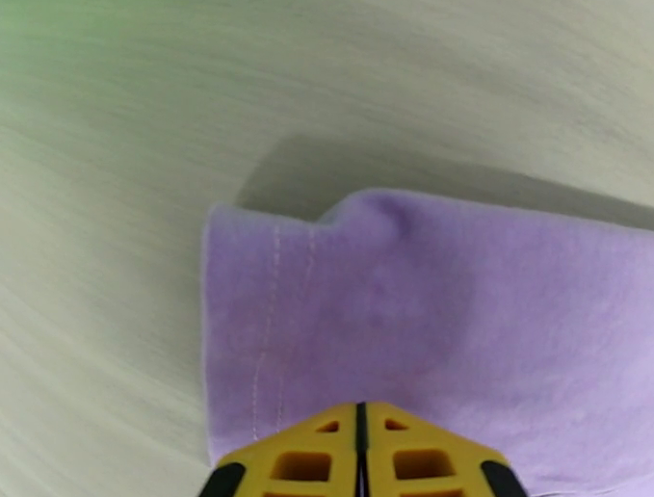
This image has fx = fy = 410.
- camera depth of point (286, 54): 9.2cm.
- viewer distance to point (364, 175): 9.5cm.
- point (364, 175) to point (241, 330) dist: 5.0cm.
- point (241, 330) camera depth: 10.2cm.
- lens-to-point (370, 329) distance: 9.8cm.
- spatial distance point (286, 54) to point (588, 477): 16.5cm.
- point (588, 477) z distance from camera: 10.0cm.
